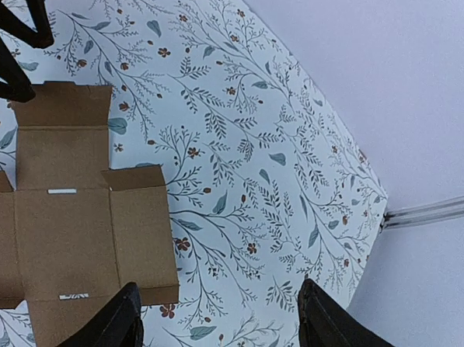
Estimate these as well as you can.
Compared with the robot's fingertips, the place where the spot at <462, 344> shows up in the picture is lower.
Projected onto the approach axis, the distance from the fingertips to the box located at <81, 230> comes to 4.7 in.
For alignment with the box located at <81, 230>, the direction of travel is left.
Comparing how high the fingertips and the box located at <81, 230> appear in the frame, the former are lower.
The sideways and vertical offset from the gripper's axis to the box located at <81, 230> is 5.3 in left and 2.9 in down.
